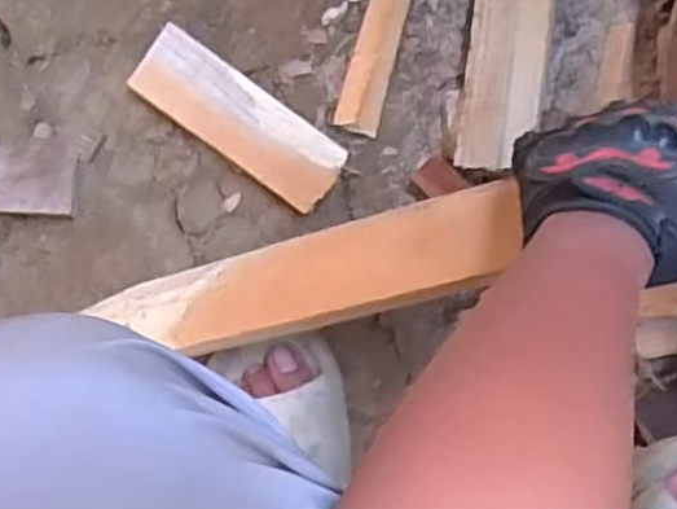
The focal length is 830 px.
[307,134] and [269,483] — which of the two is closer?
[269,483]

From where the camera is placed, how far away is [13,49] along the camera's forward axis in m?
0.702

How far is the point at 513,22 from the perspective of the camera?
0.676 metres

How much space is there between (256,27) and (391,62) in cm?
11.3

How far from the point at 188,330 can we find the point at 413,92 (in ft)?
0.892

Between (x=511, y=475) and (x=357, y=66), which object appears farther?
(x=357, y=66)

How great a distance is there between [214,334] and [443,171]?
0.218m

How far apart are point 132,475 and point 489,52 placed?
1.829ft

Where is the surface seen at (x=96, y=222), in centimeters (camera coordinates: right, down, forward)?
(-19.5, -2.4, 68.2)

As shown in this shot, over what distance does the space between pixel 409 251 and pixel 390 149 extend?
0.168 metres

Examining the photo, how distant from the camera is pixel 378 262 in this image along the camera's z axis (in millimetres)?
556

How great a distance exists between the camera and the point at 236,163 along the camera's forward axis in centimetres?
68.1

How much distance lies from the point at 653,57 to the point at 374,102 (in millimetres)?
234

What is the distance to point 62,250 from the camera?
2.230 feet

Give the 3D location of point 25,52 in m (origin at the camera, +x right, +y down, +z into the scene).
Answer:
(-0.253, -0.160, 0.703)

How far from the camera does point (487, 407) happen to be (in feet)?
0.820

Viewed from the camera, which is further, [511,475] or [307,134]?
[307,134]

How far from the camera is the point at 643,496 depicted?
56.5 cm

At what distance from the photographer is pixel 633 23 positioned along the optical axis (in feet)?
2.323

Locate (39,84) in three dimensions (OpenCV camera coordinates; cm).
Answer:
(-24.2, -13.4, 69.9)

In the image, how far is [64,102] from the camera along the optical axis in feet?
2.276
